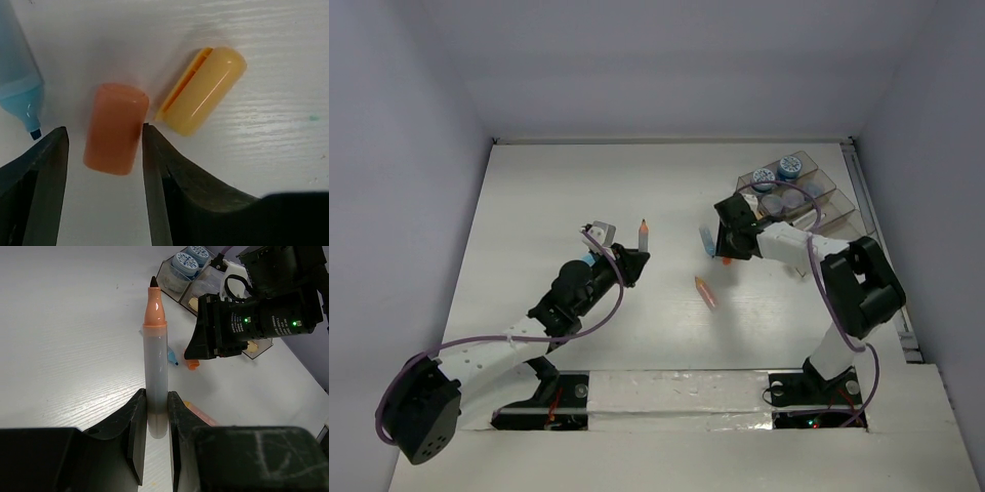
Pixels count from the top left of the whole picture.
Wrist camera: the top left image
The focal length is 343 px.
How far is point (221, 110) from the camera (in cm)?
16.2
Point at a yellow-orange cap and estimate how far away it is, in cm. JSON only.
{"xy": [201, 91], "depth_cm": 14.1}
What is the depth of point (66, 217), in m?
0.19
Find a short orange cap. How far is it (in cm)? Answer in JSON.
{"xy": [115, 129], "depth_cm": 15.4}
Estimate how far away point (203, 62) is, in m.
0.14
